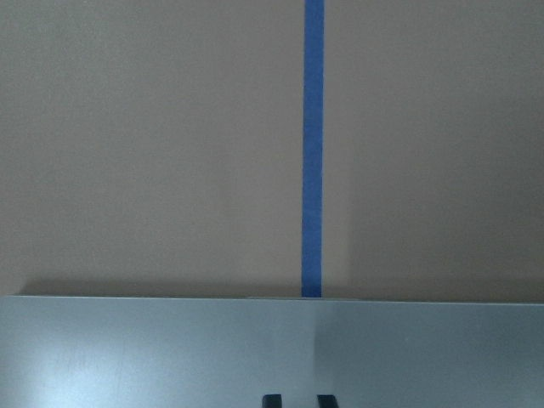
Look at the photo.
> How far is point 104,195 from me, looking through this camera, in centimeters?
Approximately 21.0cm
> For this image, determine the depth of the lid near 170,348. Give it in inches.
Approximately 7.7in
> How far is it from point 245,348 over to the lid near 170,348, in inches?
Approximately 1.5in
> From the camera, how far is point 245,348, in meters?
Approximately 0.194m
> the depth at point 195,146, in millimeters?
Approximately 208mm
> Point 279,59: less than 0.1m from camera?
No
